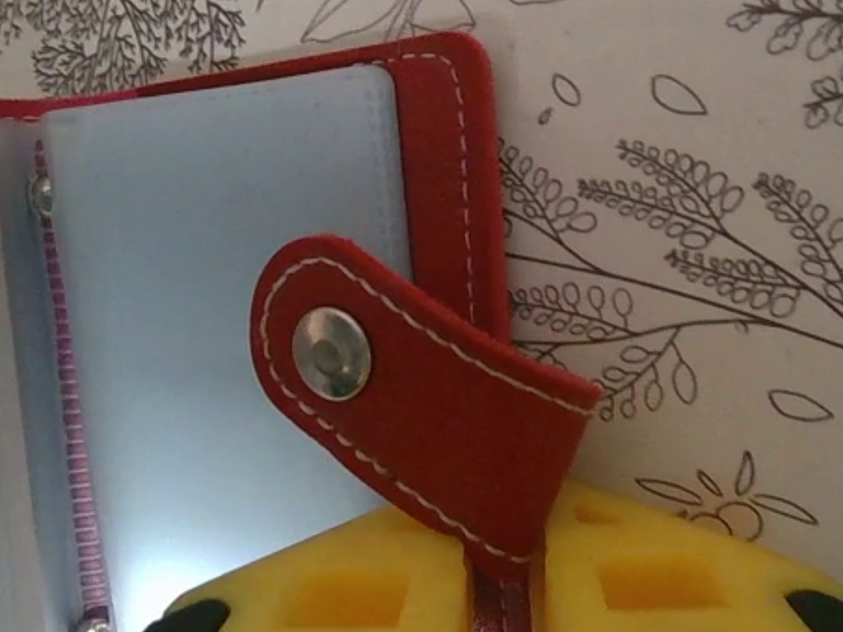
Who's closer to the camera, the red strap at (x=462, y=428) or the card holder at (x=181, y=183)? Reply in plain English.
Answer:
The red strap is closer.
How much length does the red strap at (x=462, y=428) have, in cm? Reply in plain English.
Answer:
close to 3.6 cm
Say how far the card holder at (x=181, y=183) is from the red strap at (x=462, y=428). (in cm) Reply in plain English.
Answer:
Around 5.3 cm.
